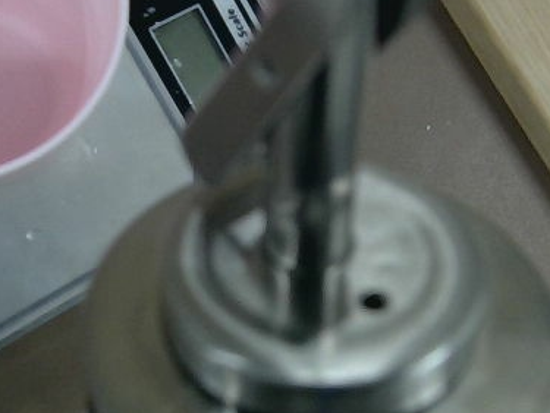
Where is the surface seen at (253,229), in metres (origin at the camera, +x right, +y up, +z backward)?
(-0.004, -0.004, -0.115)

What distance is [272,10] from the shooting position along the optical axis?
0.084 m

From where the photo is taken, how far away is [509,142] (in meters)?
0.302

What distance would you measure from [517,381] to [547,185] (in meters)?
0.215

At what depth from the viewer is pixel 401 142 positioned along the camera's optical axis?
288 millimetres

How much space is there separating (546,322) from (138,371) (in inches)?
2.76

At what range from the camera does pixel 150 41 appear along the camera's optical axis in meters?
0.239

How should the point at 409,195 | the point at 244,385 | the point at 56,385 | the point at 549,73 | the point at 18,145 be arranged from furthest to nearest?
the point at 549,73 → the point at 56,385 → the point at 18,145 → the point at 409,195 → the point at 244,385

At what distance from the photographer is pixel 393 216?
0.118 metres

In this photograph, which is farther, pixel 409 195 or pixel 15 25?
pixel 15 25

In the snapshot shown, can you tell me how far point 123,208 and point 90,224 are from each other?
0.039ft

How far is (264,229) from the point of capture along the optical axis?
110mm

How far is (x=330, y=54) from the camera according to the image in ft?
0.265

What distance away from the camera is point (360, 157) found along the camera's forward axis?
11.12 inches

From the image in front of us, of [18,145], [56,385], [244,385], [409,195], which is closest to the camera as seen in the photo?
[244,385]

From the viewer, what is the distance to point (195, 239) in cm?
11.3

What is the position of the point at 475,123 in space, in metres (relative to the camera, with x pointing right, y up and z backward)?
(0.086, 0.035, -0.298)

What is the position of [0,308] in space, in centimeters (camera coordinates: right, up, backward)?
(-8.5, -3.2, -20.5)

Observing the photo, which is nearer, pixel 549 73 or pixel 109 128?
pixel 109 128

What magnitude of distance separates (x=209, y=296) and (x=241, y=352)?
0.011 meters

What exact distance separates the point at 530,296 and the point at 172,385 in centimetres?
6.4

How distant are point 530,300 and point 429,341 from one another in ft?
0.091

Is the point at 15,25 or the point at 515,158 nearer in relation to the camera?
the point at 15,25
